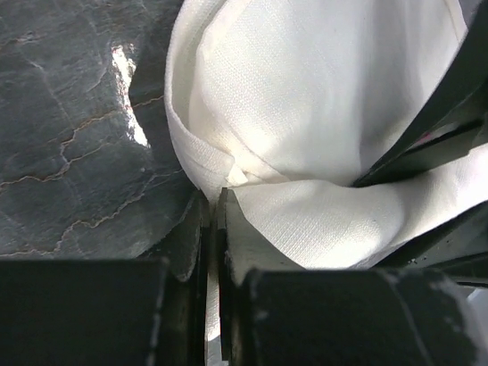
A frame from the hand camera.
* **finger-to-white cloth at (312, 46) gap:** 8 cm.
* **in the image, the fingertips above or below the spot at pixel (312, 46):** Below.
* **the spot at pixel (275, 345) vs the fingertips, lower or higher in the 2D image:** Lower.
